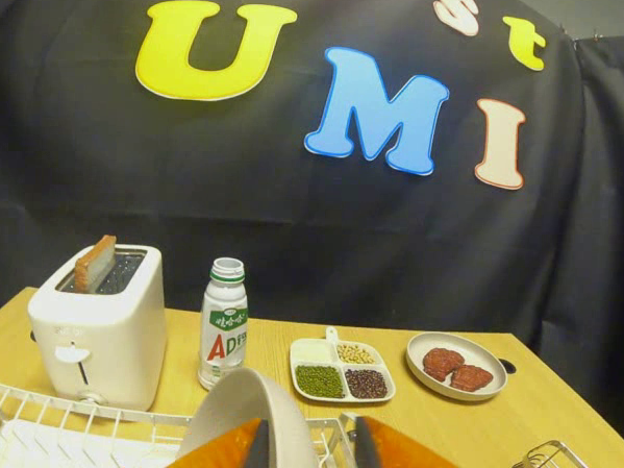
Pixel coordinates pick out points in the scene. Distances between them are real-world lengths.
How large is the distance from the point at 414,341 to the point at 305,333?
198mm

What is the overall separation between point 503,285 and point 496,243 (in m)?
0.151

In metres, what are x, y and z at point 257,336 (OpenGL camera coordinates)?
(-0.089, -0.188, -0.525)

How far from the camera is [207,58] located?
0.602 m

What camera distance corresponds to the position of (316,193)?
0.730 m

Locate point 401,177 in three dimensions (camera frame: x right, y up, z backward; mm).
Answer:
(205, 155, -767)

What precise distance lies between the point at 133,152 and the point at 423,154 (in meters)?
0.635

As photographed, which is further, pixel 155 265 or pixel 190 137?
pixel 190 137

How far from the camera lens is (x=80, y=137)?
56.1cm

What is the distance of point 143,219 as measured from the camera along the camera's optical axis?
645mm

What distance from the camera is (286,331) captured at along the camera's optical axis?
55.3 centimetres

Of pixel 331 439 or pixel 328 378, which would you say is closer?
pixel 331 439

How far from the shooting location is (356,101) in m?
0.704

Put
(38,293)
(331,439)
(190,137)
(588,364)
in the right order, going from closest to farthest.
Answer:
(38,293) < (331,439) < (190,137) < (588,364)

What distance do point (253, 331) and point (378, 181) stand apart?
1.516 ft

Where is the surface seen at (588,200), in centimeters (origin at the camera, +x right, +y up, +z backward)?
(86.1, 17.1, -81.5)

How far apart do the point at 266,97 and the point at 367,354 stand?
601 millimetres

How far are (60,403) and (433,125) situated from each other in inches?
35.16

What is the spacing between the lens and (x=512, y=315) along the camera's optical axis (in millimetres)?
904

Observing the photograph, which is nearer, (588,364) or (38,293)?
(38,293)

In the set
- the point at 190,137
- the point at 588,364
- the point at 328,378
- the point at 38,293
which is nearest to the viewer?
the point at 38,293

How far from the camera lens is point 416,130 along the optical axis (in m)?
0.750

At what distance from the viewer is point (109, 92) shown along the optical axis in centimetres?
55.8
